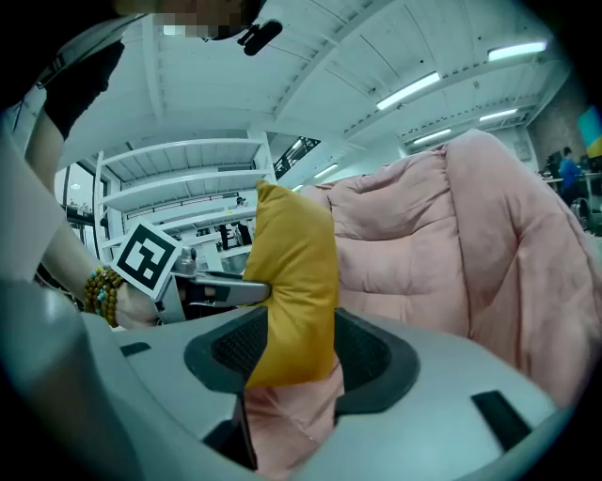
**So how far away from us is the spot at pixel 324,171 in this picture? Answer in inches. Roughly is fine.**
199 inches

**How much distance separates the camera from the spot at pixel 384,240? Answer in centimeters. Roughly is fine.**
35 centimeters

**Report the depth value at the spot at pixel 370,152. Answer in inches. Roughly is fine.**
152 inches

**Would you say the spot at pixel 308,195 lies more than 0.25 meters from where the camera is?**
yes

